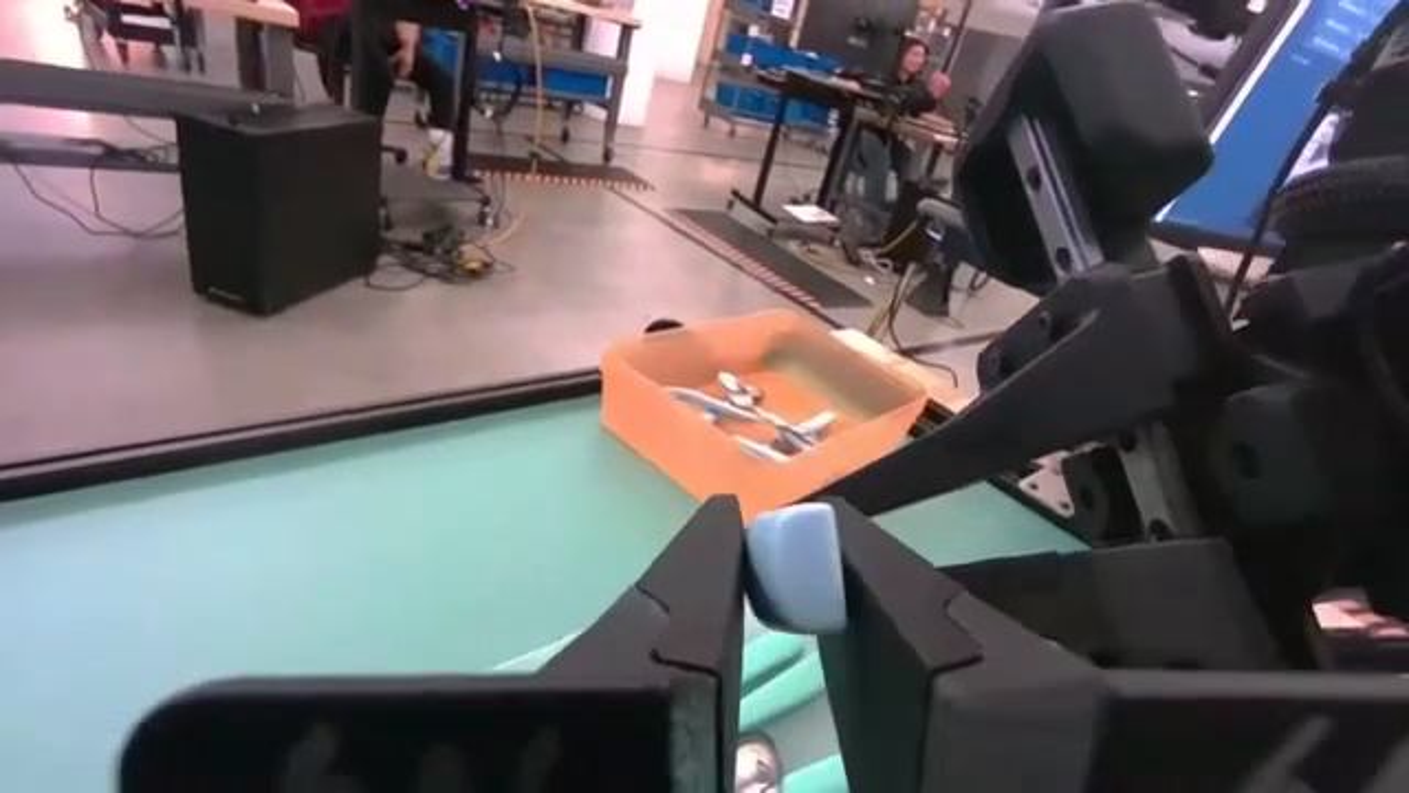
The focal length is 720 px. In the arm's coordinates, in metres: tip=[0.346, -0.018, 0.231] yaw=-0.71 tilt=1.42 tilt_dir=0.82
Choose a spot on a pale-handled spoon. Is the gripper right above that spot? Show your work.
Pale-handled spoon: pixel (795, 565)
Where the gripper would land: below the picture
Gap right in the picture ~ -0.003 m
Gap up in the picture ~ -0.021 m (measured parallel to the ground, though from here the point appears above the landing spot)
Picture right, in the arm's axes = (cos(yaw), sin(yaw)) = (cos(-0.71), sin(-0.71)) = (0.758, -0.652)
Picture up, in the arm's axes = (-sin(yaw), cos(yaw)) = (0.652, 0.758)
Move = gap right * picture right + gap up * picture up = -0.003 * (0.758, -0.652) + (-0.021) * (0.652, 0.758) = (-0.016, -0.014) m
Target = tip + move = (0.346, -0.018) + (-0.016, -0.014) = (0.330, -0.032) m
Length of the move = sqrt((-0.016)**2 + (-0.014)**2) = 0.021 m
Lined up (within 0.02 m)? 0.021 >= 0.02, so no
